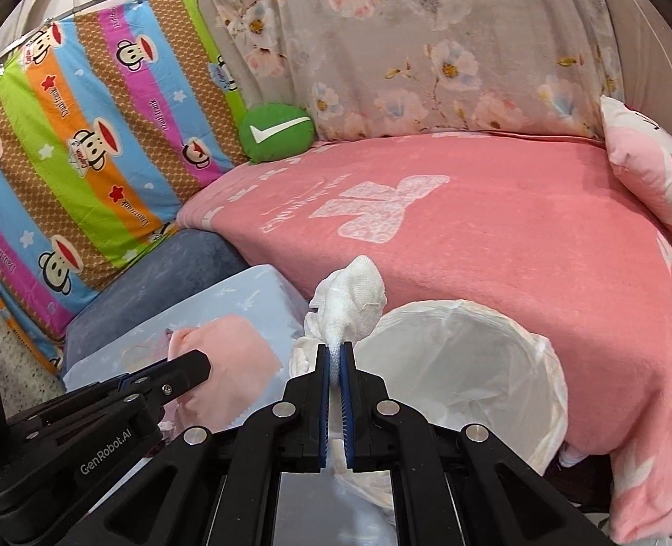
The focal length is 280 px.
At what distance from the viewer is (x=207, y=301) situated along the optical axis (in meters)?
0.531

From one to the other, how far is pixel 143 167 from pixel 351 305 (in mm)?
1145

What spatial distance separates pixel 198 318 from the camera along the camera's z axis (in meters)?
0.494

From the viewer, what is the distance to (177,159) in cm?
98.1

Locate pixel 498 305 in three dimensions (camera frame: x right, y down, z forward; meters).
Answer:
(0.189, 0.036, 0.291)

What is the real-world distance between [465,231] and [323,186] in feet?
1.398

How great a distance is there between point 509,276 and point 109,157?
3.996 feet

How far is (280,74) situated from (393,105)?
558mm

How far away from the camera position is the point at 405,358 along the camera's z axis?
1.234 ft

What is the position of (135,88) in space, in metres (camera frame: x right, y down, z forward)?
(-0.776, -0.734, 0.718)

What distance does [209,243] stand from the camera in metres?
0.845

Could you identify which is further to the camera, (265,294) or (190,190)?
(190,190)

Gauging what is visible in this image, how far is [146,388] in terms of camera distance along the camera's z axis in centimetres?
9.7

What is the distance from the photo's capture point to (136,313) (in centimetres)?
67.2

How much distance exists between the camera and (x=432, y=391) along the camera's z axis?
1.348 ft

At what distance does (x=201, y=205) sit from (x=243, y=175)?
0.239m

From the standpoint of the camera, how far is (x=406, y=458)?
5.7 centimetres

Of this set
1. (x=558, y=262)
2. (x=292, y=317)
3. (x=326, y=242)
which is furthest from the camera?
(x=326, y=242)

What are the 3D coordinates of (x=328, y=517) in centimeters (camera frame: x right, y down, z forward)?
(-0.6, 21.8, 18.4)

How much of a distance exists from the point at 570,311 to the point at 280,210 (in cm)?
61.1

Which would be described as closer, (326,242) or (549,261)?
(549,261)

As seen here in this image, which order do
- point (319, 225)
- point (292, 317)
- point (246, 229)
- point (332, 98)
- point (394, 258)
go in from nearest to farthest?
1. point (394, 258)
2. point (292, 317)
3. point (319, 225)
4. point (246, 229)
5. point (332, 98)

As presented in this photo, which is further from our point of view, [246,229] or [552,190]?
[246,229]
